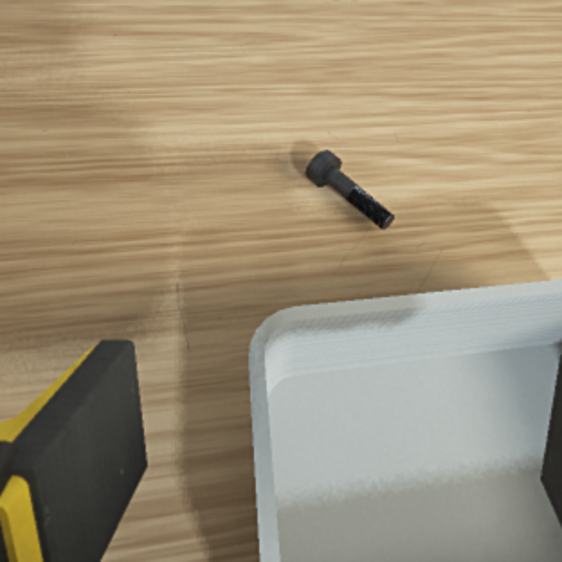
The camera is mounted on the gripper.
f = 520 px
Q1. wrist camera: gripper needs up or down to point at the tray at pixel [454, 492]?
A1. Down.

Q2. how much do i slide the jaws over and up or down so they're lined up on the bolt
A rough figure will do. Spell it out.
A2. Three millimetres right, four millimetres up.

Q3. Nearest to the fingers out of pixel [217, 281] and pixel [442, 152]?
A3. Pixel [217, 281].

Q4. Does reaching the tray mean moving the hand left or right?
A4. Right.

